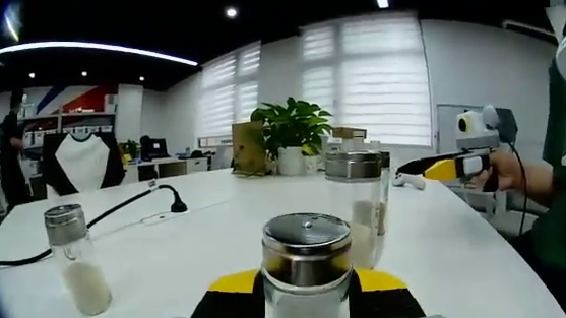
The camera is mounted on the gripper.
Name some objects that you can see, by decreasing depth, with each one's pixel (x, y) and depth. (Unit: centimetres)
- white window blind: [230, 87]; 325.6 cm
- black computer monitor: [156, 148]; 255.3 cm
- white window blind: [371, 74]; 222.3 cm
- green potted plant: [131, 146]; 214.5 cm
- brown cardboard box: [249, 155]; 92.3 cm
- green potted plant: [293, 130]; 90.0 cm

